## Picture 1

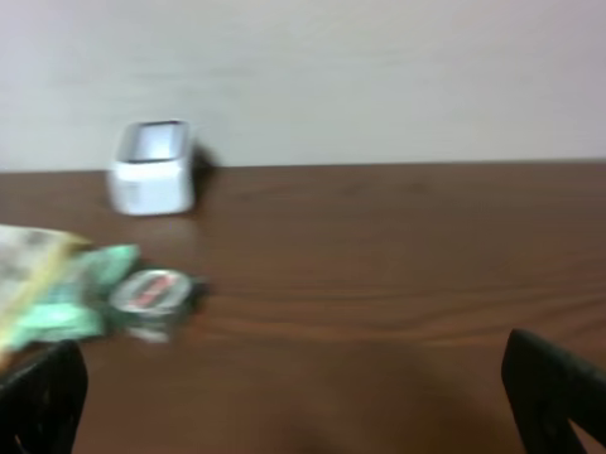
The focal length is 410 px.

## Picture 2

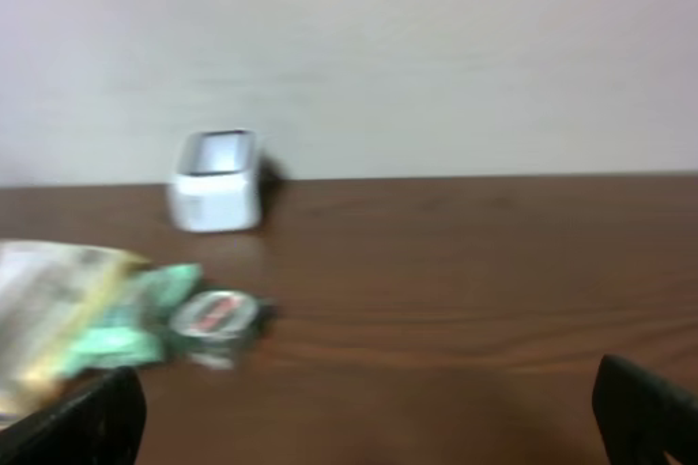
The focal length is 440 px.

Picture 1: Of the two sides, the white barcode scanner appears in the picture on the left.
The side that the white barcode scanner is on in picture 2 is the left.
